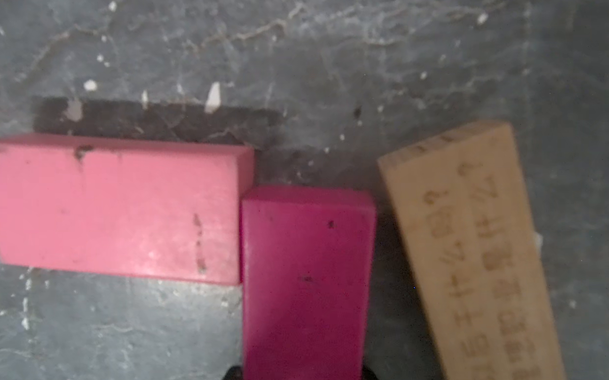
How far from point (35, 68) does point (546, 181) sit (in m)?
0.13

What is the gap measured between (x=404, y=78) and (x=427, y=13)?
1.3 cm

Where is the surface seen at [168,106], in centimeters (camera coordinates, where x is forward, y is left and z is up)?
(8.2, 3.4, 1.9)

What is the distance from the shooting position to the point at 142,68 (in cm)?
8.1

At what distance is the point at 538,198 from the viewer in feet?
0.26

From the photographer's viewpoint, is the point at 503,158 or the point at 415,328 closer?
the point at 503,158

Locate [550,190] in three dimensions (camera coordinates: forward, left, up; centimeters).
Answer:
(7.8, -5.8, 0.0)

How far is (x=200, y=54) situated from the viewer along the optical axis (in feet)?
0.26

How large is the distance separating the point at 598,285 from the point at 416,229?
2.12 inches

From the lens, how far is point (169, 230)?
0.241 ft

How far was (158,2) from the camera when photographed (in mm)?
77

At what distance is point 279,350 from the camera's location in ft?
0.26

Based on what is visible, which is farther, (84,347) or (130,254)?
(84,347)

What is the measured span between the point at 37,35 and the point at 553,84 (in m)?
0.12

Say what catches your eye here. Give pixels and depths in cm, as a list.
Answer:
- floor (308,1): 7.4 cm
- light pink block (110,206): 7.3 cm
- tan block (478,293): 7.1 cm

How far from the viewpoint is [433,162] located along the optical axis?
65mm

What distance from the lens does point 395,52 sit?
0.243 feet
